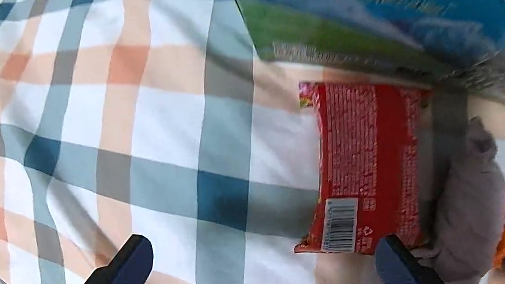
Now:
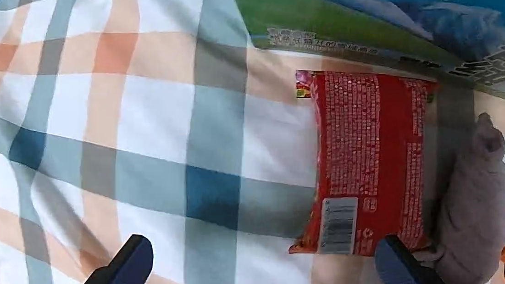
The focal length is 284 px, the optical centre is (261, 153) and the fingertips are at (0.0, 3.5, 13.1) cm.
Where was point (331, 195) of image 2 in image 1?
[332, 196]
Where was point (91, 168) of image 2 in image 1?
[107, 173]
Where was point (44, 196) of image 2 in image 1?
[59, 201]
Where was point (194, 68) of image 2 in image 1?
[204, 80]
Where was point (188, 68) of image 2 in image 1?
[198, 79]
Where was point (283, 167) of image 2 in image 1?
[288, 171]
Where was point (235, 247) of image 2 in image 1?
[244, 247]
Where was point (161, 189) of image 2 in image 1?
[174, 193]
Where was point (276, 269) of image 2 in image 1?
[282, 267]
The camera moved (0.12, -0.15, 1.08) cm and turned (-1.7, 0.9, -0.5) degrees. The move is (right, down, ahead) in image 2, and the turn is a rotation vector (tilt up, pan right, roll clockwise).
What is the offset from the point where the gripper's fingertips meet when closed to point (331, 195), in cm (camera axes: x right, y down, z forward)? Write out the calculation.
In image 1: (332, 196)
Lens distortion: small
Corrected for the turn = (332, 196) rotated by (1.7, -0.9, 0.5) degrees = (327, 188)
Disparity in y = 188 - 195 = -7 px, too small to triangulate
Depth by eye ~ 13.1 cm
Right of the camera = (x - centre x) * depth / focal length = (331 - 261) * 13.1 / 284 = 3.2 cm
Down from the camera = (y - centre y) * depth / focal length = (195 - 153) * 13.1 / 284 = 1.9 cm
From the fingertips = (right, down, depth) - fingertips = (3.2, 1.9, 13.1) - (0.0, 3.5, 13.1) = (3.2, -1.6, 0.0) cm
Would closing now pinch that exact spot? maybe
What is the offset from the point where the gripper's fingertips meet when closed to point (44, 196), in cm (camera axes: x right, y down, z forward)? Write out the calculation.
In image 1: (59, 201)
Lens distortion: too large to triangulate
Depth by eye ~ 14.2 cm
Right of the camera ~ -14.1 cm
Down from the camera ~ 2.8 cm
From the fingertips = (right, down, depth) - fingertips = (-14.1, 2.8, 14.2) - (0.0, 3.5, 13.1) = (-14.1, -0.7, 1.1) cm
Would closing now pinch that exact spot? no
